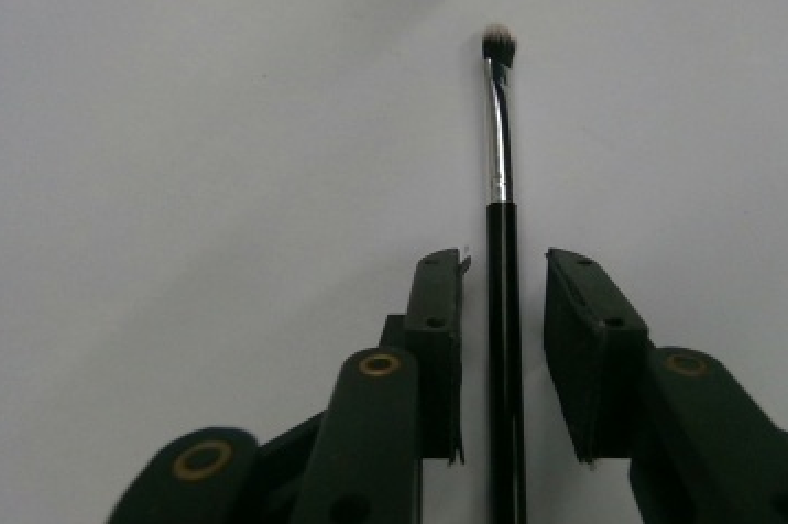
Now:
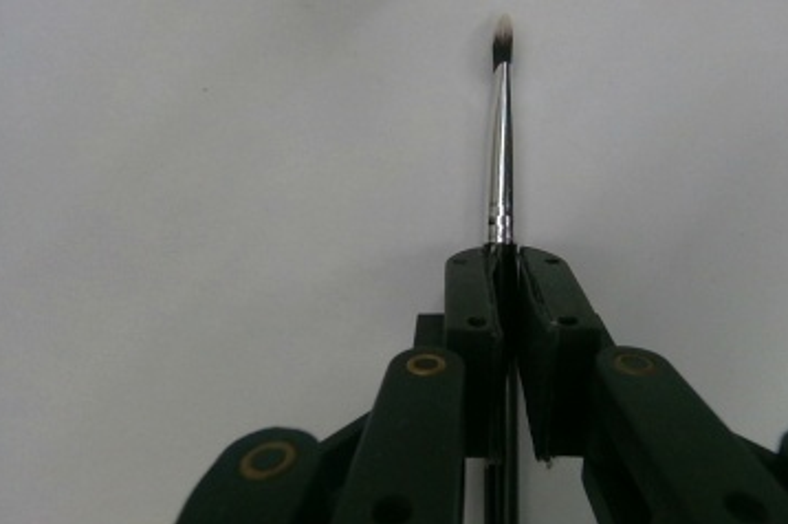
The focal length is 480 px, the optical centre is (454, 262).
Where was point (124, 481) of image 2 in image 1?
[136, 421]
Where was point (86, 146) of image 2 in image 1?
[156, 119]
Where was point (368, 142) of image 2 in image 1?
[405, 125]
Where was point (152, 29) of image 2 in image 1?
[228, 33]
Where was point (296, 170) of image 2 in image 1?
[338, 145]
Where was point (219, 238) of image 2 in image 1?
[262, 199]
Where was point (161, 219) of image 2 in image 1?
[212, 180]
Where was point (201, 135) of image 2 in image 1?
[258, 114]
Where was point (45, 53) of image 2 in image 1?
[135, 48]
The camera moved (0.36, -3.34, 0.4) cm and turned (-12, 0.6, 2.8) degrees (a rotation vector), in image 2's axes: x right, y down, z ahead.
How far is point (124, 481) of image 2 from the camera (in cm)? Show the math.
Match in image 1: (136, 421)
Lens distortion: small
Without the rotation = (136, 421) rotated by (12, -0.6, -2.8) degrees = (150, 330)
Disparity in y = 330 - 481 = -151 px
Pixels from centre = 330 - 262 = 68 px
Depth = (focal length * move down - pixels from centre * move ahead) / disparity = (480 * (-3.34) - 68 * 0.4) / (-151) = (-1603.2 - 27.2) / (-151) = -1630.4 / (-151) = 10.8 cm
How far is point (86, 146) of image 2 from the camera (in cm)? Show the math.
Match in image 1: (156, 119)
Lens distortion: small
Without the rotation = (156, 119) rotated by (12, -0.6, -2.8) degrees = (112, 16)
Disparity in y = 16 - 146 = -130 px
Pixels from centre = 16 - 262 = -246 px
Depth = (focal length * move down - pixels from centre * move ahead) / disparity = (480 * (-3.34) - (-246) * 0.4) / (-130) = (-1603.2 - (-98.4)) / (-130) = -1504.8 / (-130) = 11.6 cm
